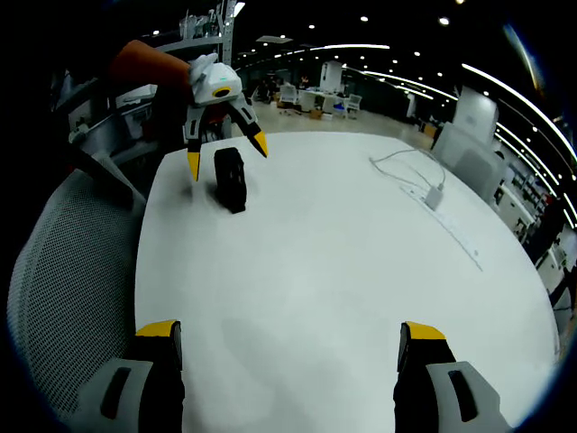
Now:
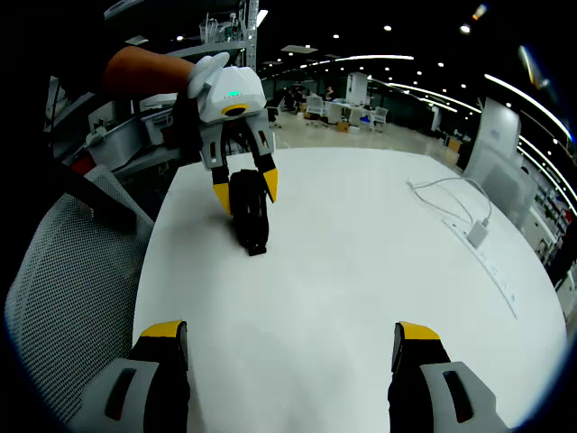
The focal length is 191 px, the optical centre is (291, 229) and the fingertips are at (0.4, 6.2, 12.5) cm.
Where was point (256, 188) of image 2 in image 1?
[236, 159]
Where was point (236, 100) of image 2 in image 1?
[224, 83]
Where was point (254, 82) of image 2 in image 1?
[233, 72]
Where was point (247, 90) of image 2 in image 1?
[231, 77]
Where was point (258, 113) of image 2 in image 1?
[237, 96]
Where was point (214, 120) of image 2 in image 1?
[205, 101]
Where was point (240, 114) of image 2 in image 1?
[225, 95]
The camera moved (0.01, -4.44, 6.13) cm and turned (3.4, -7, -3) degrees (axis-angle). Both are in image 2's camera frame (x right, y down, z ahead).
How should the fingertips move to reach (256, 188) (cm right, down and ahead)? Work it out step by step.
Match in image 1: (236, 159)
Lens distortion: too large to triangulate
Depth ≈ 22.2 cm
Right of the camera = (x - centre x) · depth / focal length = (256 - 291) · 22.2 / 191 = -4.1 cm
Down from the camera = (y - centre y) · depth / focal length = (188 - 229) · 22.2 / 191 = -4.8 cm
Offset = (right, down, depth) - fingertips = (-4.1, -4.8, 22.2) - (0.4, 6.2, 12.5) = (-4.5, -11.0, 9.7) cm
Between the fingers? no
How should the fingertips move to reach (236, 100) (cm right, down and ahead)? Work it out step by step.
Match in image 1: (224, 83)
Lens distortion: too large to triangulate
Depth ≈ 15.8 cm
Right of the camera ≈ -5.6 cm
Down from the camera ≈ -13.2 cm
Offset = (right, down, depth) - fingertips = (-5.6, -13.2, 15.8) - (0.4, 6.2, 12.5) = (-6.0, -19.4, 3.3) cm
Between the fingers? no
